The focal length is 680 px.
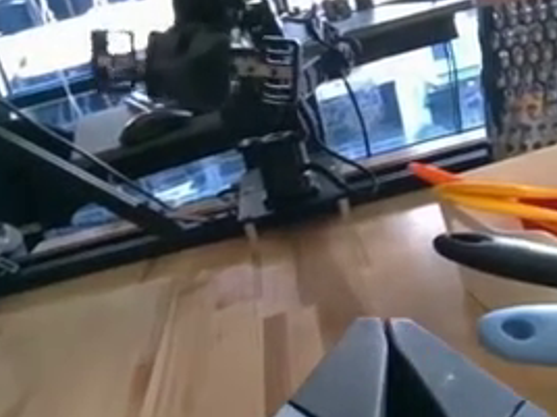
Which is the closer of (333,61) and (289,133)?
(289,133)

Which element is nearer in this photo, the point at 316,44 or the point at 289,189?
the point at 289,189

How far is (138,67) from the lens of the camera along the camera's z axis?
59.3cm

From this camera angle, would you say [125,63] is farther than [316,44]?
No

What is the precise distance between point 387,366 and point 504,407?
0.058ft

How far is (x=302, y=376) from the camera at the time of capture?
45.7 cm

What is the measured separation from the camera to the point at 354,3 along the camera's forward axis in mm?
1779

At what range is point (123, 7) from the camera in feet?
12.534

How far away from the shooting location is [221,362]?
1.658 feet

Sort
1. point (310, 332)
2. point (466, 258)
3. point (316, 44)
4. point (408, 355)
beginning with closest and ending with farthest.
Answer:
1. point (408, 355)
2. point (466, 258)
3. point (310, 332)
4. point (316, 44)

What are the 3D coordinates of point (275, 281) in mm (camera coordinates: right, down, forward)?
(-1, 67, 624)

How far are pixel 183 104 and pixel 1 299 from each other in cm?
37.3

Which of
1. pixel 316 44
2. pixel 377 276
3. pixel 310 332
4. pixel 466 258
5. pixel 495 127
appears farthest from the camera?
pixel 316 44

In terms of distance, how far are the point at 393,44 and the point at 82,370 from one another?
887 mm

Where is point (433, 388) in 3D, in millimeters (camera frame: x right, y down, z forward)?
(18, 21, 77)

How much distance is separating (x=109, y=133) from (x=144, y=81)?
0.707 m

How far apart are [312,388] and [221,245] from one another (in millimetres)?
677

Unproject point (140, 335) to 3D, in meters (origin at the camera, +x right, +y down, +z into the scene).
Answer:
(-0.118, 0.110, 0.588)

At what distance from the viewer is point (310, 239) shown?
70.0cm

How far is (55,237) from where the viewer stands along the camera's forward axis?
877mm

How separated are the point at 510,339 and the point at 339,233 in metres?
0.495

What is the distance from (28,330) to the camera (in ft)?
2.192

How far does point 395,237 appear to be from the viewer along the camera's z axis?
64.7 cm
